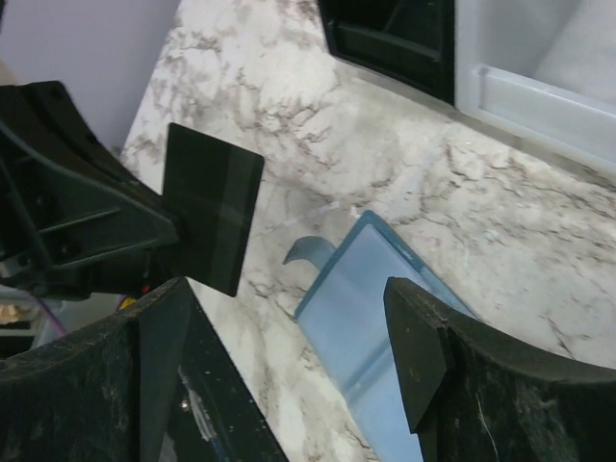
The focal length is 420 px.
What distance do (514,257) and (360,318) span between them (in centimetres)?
10.0

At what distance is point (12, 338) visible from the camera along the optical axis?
2210mm

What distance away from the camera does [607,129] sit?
160 mm

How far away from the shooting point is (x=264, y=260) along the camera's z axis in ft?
1.195

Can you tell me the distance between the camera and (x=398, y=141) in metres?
0.282

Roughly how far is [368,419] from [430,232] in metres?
0.121

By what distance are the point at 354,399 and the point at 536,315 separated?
0.401 feet

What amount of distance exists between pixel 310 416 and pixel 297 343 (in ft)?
0.172

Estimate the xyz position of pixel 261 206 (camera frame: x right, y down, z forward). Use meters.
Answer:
(-0.042, -0.022, 0.379)

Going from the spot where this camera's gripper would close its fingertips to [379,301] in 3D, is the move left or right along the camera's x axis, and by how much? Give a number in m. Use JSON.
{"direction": "right", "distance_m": 0.052}

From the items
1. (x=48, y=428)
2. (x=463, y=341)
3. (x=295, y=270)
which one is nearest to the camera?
(x=48, y=428)

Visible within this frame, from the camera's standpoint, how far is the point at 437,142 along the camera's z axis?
26.0 cm

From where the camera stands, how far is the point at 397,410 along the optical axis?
241mm

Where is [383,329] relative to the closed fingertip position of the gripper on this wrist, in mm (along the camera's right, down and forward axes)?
(54, 41, 107)

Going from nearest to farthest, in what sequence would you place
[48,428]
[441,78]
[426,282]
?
[48,428] → [441,78] → [426,282]

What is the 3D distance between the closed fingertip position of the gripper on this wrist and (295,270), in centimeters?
18.4

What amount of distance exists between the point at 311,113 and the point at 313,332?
18.0 centimetres

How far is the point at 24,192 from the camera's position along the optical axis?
0.719 ft

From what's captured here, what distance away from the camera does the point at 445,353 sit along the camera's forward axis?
0.089m

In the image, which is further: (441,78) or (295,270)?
(295,270)

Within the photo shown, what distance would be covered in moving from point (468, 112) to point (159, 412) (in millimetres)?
195

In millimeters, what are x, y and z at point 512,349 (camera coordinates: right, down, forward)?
(41, 24, 82)

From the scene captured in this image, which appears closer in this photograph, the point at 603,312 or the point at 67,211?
the point at 603,312

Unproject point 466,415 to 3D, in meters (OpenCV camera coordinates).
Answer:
(0.030, 0.035, 0.079)

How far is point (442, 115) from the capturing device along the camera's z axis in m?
0.261

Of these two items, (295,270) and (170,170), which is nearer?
(170,170)

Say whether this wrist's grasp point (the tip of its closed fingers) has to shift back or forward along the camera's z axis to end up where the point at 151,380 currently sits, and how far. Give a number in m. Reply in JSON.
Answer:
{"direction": "back", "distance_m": 0.041}
